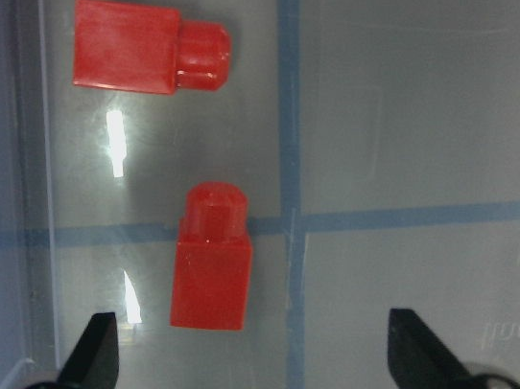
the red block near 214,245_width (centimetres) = 3
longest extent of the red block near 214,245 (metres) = 0.06
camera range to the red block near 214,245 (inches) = 7
